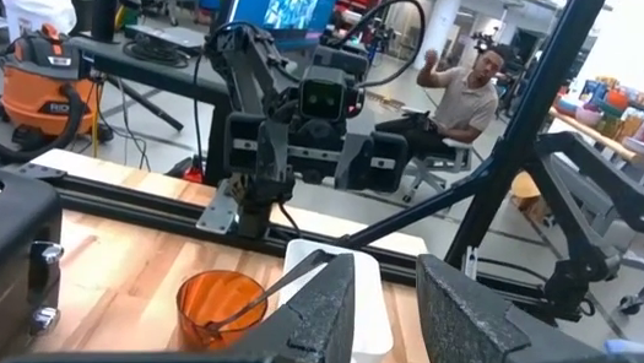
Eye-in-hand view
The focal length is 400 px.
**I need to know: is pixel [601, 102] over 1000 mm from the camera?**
Yes.

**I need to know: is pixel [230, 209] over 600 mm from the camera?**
Yes.

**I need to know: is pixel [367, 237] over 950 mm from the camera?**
No.

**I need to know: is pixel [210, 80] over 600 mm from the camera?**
Yes.

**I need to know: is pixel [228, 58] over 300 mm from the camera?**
Yes.

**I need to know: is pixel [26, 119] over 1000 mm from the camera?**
Yes.

